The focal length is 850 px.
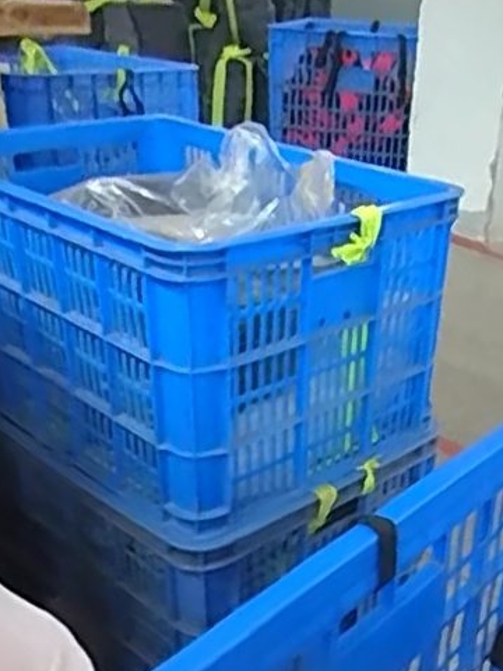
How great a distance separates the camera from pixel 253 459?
2.816ft

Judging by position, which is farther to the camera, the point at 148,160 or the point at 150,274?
the point at 148,160

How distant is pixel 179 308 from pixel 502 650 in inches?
22.09

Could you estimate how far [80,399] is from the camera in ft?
3.109

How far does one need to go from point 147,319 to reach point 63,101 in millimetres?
993

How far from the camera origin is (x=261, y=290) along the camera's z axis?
82.2 centimetres

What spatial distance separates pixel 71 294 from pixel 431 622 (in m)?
0.487

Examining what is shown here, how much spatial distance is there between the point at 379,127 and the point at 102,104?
139.3 centimetres

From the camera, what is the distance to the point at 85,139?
4.188 feet

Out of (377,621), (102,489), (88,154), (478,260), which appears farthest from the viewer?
(478,260)

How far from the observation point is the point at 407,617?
2.425 feet

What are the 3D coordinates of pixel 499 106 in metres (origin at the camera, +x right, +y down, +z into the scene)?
(0.744, -0.682, 2.553)

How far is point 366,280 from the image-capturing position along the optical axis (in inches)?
35.04

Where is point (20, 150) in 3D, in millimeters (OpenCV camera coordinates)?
(-310, -248, 1231)

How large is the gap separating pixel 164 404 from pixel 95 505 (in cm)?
19.7

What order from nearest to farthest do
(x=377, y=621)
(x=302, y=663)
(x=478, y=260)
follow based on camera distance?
1. (x=302, y=663)
2. (x=377, y=621)
3. (x=478, y=260)

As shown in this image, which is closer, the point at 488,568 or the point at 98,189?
the point at 488,568

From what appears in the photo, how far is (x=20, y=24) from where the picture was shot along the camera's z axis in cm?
117.6

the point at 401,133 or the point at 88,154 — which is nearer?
the point at 88,154

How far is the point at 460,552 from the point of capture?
78.3 cm

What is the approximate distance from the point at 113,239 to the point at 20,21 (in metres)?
0.526

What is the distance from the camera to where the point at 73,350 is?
933mm

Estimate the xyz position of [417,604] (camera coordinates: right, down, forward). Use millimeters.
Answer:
(151, 247, 749)
